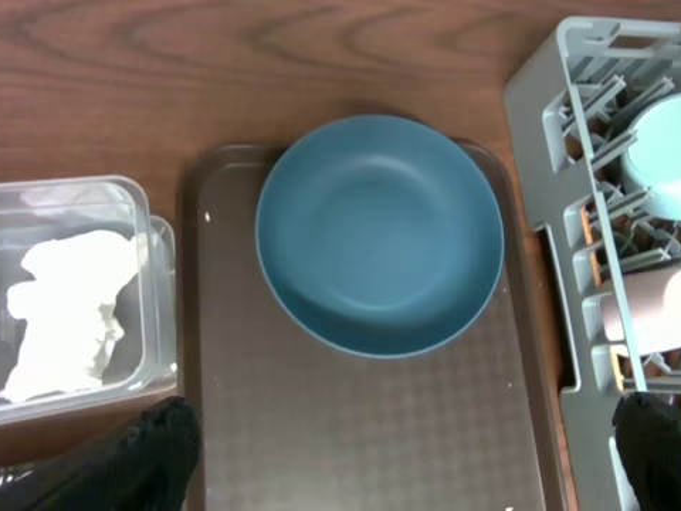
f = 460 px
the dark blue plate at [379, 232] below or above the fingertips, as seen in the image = above
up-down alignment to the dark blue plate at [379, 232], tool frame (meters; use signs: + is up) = -0.091
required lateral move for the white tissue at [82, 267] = left
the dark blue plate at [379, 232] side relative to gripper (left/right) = left
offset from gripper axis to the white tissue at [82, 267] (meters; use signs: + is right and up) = (-0.230, -0.079)
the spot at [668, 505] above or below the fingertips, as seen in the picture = below
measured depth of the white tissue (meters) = 0.328
